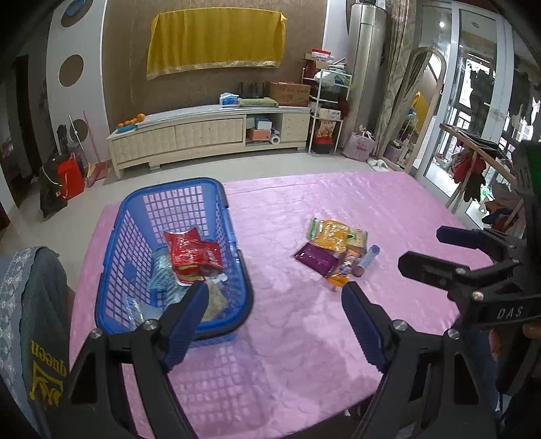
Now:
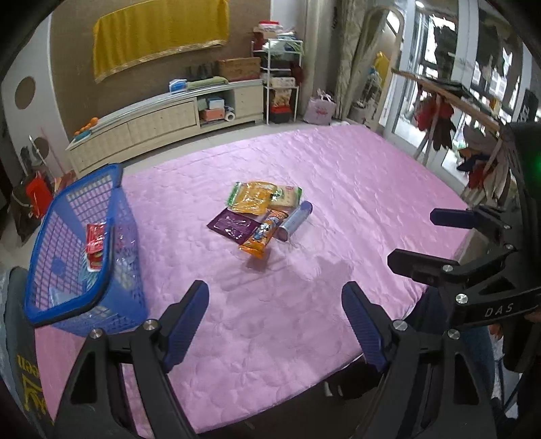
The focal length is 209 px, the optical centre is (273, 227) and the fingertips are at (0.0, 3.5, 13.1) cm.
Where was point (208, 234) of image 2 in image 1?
[294, 264]
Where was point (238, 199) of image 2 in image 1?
[318, 235]
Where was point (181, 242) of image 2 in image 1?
[268, 268]
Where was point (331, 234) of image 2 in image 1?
[392, 276]
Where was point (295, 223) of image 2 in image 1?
[368, 263]
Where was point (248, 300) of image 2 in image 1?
[332, 325]
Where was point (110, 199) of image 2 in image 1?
[215, 217]
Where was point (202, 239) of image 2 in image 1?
[288, 267]
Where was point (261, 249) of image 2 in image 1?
[345, 282]
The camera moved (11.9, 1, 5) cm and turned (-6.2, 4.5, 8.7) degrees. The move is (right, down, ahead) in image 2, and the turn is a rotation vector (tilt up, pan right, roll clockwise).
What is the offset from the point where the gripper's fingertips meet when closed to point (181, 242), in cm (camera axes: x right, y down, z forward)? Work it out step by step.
In image 1: (268, 268)
Lens distortion: too large to triangulate
Depth by eye: about 30.9 cm
Right of the camera: about -14.8 cm
Down from the camera: about 2.5 cm
Offset = (right, down, depth) - fingertips = (-14.8, 2.5, 30.9) - (0.0, 3.5, 13.1) = (-14.8, -1.0, 17.8) cm
Between the fingers? no
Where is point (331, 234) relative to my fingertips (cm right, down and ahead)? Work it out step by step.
In image 1: (392, 276)
Lens distortion: too large to triangulate
Depth by eye: about 33.2 cm
Right of the camera: about 9.4 cm
Down from the camera: about 1.1 cm
Offset = (right, down, depth) - fingertips = (9.4, 1.1, 33.2) - (0.0, 3.5, 13.1) = (9.4, -2.4, 20.1) cm
Between the fingers? no
